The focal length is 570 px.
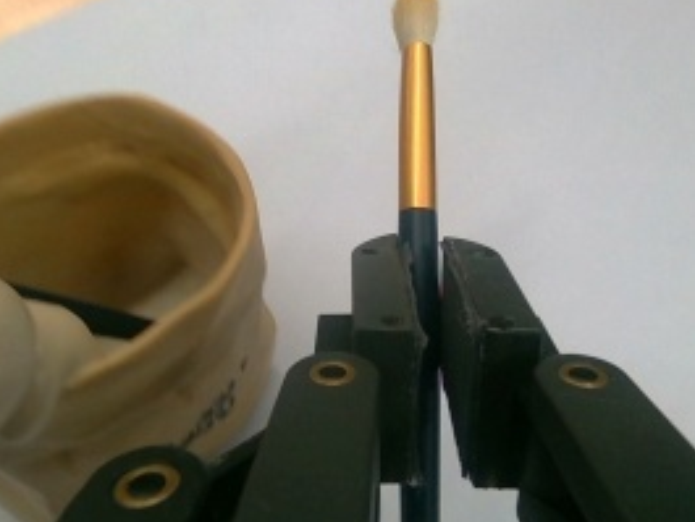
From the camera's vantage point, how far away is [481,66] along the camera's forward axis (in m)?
0.262

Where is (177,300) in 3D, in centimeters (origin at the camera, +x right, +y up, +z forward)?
(-5.5, -1.3, 18.7)

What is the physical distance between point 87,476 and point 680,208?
22.6cm

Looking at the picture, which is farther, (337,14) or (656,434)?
(337,14)

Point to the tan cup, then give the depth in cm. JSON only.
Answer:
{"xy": [203, 400], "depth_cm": 12.8}

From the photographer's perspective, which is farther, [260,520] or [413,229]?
[413,229]

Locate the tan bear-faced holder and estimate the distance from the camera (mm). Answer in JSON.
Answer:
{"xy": [64, 342], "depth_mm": 95}

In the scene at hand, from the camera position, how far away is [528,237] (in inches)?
8.35

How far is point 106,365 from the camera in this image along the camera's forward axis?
0.096 metres

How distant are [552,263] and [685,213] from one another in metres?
0.066

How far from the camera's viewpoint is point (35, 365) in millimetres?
87

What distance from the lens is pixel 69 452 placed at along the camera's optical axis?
10.6cm

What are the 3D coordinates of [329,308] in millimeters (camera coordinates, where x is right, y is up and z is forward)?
(-6, -16, 191)

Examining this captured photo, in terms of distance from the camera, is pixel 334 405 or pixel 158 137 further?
pixel 158 137

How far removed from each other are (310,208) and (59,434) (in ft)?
0.423

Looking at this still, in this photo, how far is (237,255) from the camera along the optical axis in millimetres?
111

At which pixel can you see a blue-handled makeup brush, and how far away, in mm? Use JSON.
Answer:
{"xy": [413, 111], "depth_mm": 129}

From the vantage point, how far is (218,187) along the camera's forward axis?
0.132 m

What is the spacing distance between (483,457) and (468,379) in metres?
0.012

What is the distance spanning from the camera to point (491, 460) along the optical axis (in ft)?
0.269
